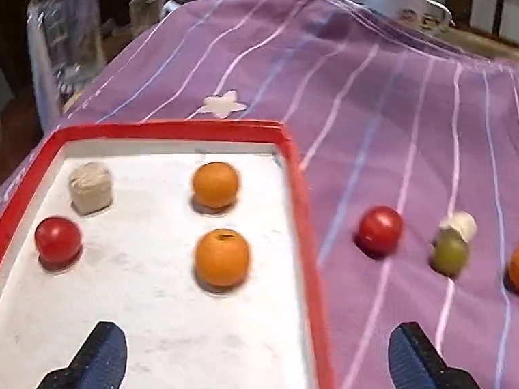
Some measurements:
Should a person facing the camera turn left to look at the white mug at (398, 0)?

yes

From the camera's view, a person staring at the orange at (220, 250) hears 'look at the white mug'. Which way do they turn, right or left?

right

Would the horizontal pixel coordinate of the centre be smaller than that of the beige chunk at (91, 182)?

no

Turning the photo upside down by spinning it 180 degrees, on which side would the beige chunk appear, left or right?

right

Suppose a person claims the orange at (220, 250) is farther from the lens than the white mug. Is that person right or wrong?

wrong

